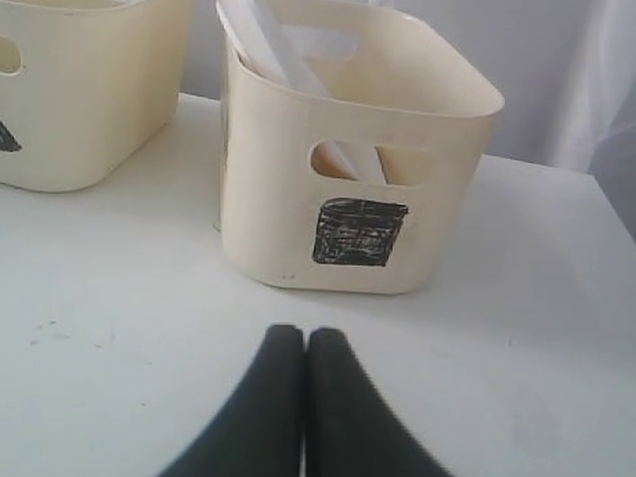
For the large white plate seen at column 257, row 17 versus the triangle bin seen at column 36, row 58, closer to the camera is the large white plate.
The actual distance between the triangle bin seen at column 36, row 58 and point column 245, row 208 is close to 17.2cm.
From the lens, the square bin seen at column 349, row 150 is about 43.3cm away.
